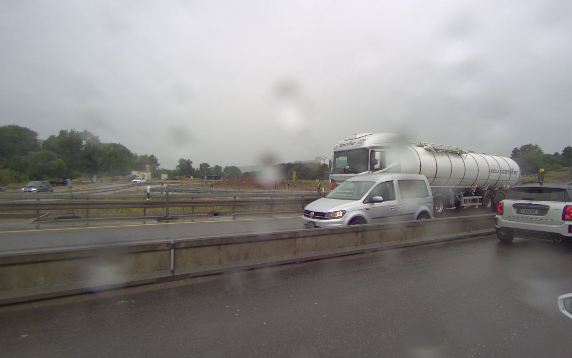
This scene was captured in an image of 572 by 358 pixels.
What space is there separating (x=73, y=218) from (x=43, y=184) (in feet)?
89.5

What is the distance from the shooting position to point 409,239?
7201mm

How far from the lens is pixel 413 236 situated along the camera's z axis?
7326 mm

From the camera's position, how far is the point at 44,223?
33.3ft

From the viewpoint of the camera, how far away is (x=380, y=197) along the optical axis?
26.1 ft

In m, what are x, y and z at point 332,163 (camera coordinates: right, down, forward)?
(2.04, -0.79, 13.43)

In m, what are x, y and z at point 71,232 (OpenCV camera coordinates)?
(-8.14, 1.85, 11.00)

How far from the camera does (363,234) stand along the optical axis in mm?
6532

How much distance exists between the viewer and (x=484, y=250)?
23.4 feet

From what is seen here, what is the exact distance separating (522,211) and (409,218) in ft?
7.92

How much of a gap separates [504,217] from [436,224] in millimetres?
1486

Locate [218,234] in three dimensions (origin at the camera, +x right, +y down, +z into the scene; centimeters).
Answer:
(-326, 240, 1367)

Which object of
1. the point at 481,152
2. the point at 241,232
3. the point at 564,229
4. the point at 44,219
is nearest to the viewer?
the point at 564,229

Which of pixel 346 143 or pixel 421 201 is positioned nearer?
pixel 421 201

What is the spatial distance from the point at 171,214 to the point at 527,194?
446 inches

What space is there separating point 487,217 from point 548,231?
1.21 meters

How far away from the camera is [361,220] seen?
298 inches

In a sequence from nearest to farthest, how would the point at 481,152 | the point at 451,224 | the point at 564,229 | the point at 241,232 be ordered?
the point at 564,229 < the point at 451,224 < the point at 241,232 < the point at 481,152

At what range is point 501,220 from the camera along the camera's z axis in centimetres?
704

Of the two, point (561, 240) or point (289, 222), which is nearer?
point (561, 240)

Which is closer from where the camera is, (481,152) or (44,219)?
(44,219)

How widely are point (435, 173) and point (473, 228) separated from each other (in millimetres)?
6606

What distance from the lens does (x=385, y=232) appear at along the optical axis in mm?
6860
